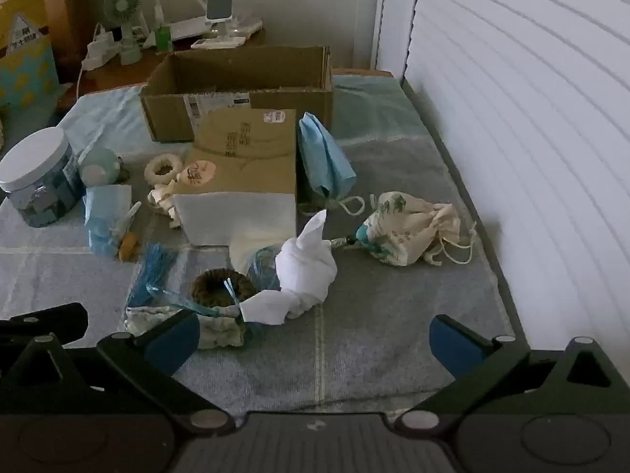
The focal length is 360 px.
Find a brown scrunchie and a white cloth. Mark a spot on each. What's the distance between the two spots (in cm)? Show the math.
Brown scrunchie: pixel (209, 292), depth ≈ 25.5 cm
White cloth: pixel (305, 264), depth ≈ 25.1 cm
Offset across the image ≈ 7.5 cm
Depth offset = 25.5 - 25.1 = 0.4 cm
Distance = √(offset across the image² + depth offset²) = √(7.5² + 0.4²) = 7.5 cm
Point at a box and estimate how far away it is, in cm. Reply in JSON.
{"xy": [236, 188], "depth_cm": 26.4}
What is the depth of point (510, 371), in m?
0.069
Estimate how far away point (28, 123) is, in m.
0.634
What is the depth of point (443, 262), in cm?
29.5
